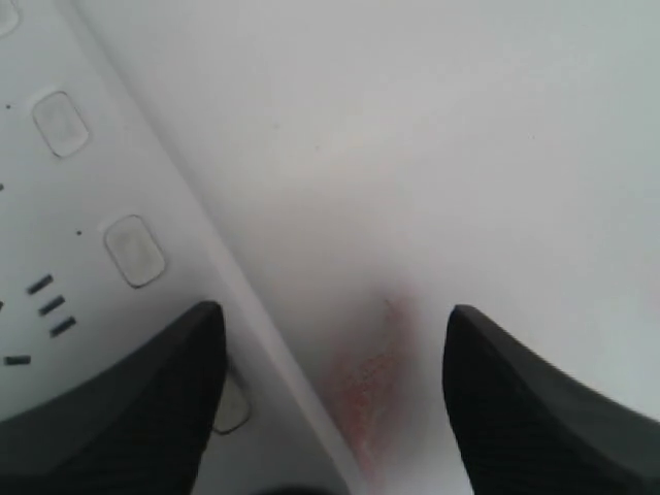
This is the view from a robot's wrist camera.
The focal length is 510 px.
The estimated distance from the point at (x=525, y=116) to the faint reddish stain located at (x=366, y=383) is 0.085 m.
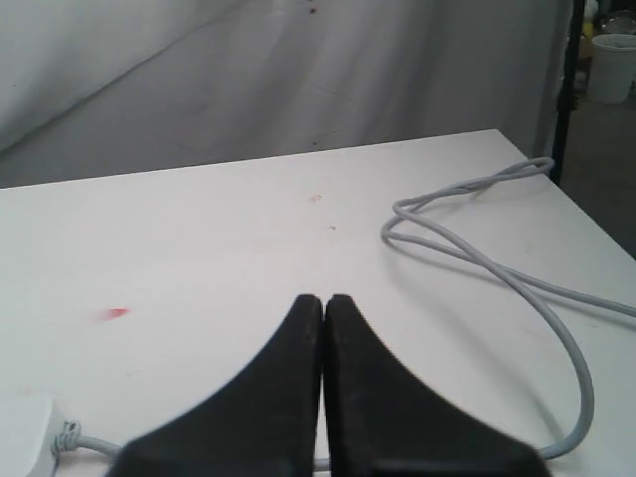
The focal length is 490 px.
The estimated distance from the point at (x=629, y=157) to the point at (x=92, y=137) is 1.989 m.
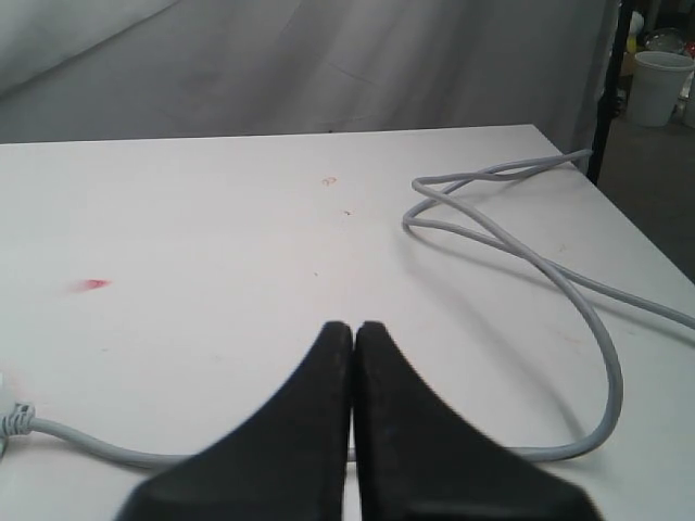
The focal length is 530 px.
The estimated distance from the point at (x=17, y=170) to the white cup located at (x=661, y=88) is 2.524 m.
